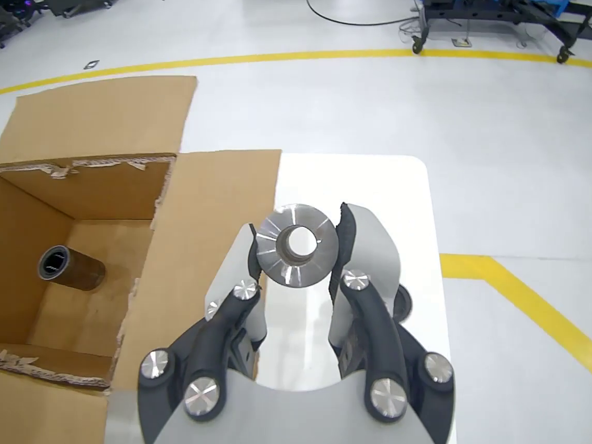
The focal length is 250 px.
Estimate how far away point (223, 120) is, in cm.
146.6
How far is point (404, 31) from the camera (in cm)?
173.9
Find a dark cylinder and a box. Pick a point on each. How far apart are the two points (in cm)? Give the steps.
Dark cylinder: pixel (62, 265), depth ~ 32.3 cm
Box: pixel (89, 170), depth ~ 30.1 cm
Gap in the image plane ~ 13.8 cm
Depth gap = 32.3 - 30.1 = 2.2 cm
Total distance = sqrt(gap in the image plane**2 + depth gap**2) = sqrt(13.8**2 + 2.2**2) = 14.0 cm
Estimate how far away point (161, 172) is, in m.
0.300
